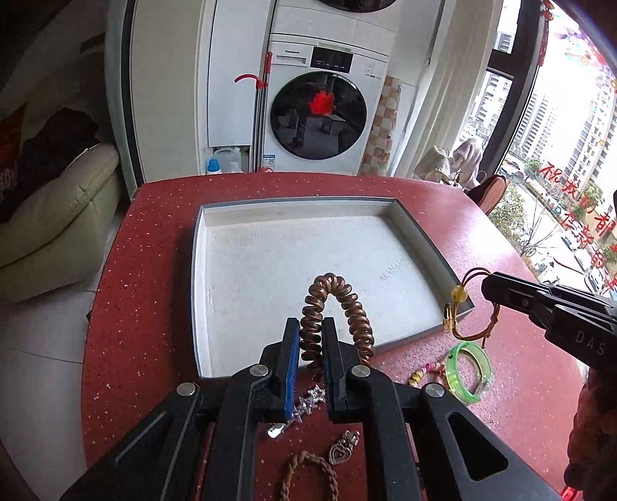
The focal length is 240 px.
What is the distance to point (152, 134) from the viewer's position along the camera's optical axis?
0.649 meters

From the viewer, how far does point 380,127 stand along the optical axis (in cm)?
117.9

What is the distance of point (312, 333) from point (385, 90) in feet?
4.569

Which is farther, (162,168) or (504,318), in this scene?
(162,168)

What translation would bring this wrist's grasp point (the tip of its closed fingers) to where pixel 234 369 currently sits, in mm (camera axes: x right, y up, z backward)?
(-66, -58, -55)

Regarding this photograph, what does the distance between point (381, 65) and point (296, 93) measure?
0.463 m

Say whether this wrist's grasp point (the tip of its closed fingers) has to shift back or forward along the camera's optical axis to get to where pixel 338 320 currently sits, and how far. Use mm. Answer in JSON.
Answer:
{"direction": "forward", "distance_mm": 103}

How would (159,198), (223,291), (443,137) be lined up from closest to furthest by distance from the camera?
(223,291), (159,198), (443,137)

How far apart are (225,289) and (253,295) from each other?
0.032 metres

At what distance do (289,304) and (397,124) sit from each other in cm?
149.8

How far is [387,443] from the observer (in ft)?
0.144

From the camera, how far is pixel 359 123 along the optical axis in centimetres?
109.9

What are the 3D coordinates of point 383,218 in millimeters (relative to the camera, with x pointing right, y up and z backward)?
(116, 72, -365)

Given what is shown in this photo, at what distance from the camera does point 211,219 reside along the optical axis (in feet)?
0.934

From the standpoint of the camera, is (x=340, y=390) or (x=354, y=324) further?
(x=354, y=324)

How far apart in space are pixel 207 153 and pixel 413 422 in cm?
127.7

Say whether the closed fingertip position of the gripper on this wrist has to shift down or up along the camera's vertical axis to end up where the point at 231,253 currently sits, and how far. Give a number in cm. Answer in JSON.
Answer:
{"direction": "up", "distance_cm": 4.7}

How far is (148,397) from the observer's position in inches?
5.93

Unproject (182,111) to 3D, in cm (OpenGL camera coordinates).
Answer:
(-45.8, 54.1, -62.7)

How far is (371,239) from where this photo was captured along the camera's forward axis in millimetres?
324

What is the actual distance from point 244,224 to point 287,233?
0.060m

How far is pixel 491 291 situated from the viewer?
131mm

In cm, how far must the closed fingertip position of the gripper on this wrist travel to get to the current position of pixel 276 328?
9.7

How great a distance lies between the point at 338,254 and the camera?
29.4 cm

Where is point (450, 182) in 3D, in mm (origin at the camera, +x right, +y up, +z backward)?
(562, 324, -797)

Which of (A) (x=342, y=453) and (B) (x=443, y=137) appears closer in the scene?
(A) (x=342, y=453)

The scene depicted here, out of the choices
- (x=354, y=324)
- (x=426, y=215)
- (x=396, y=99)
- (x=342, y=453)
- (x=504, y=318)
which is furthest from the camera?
(x=396, y=99)
